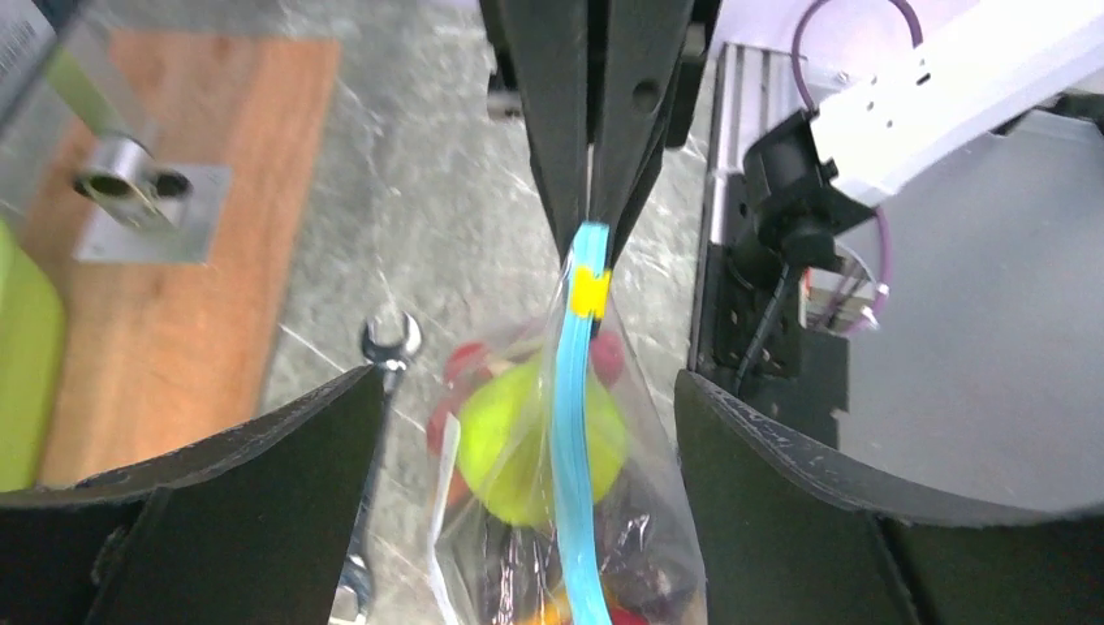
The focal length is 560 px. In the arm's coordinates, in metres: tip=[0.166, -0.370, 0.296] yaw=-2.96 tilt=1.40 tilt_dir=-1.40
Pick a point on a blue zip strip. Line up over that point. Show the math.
Blue zip strip: pixel (591, 237)
Going straight down, the gripper lands at: (522, 535)
Error right in the image ≈ 0.018 m
Error up in the image ≈ 0.047 m
Image right, in the arm's axes = (cos(yaw), sin(yaw)) = (cos(-2.96), sin(-2.96)) = (-0.984, -0.181)
Image up, in the arm's axes = (-sin(yaw), cos(yaw)) = (0.181, -0.984)
Move = error right × image right + error up × image up = 0.018 × (-0.984, -0.181) + 0.047 × (0.181, -0.984) = (-0.009, -0.050) m
Target = tip + move = (0.166, -0.370) + (-0.009, -0.050) = (0.157, -0.420) m
Length of the move = √((-0.009)² + (-0.050)²) = 0.051 m
Lined up before the move (within 0.02 m)? 0.051 ≥ 0.02, so no
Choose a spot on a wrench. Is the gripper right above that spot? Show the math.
Wrench: pixel (388, 357)
Going straight down, the gripper lands at: (522, 535)
Error right in the image ≈ -0.108 m
Error up in the image ≈ 0.126 m
Image right, in the arm's axes = (cos(yaw), sin(yaw)) = (cos(-2.96), sin(-2.96)) = (-0.984, -0.181)
Image up, in the arm's axes = (-sin(yaw), cos(yaw)) = (0.181, -0.984)
Move = error right × image right + error up × image up = -0.108 × (-0.984, -0.181) + 0.126 × (0.181, -0.984) = (0.129, -0.104) m
Target = tip + move = (0.166, -0.370) + (0.129, -0.104) = (0.295, -0.474) m
Length of the move = √(0.129² + (-0.104)²) = 0.166 m
Lined up (within 0.02 m)? 0.166 ≥ 0.02, so no
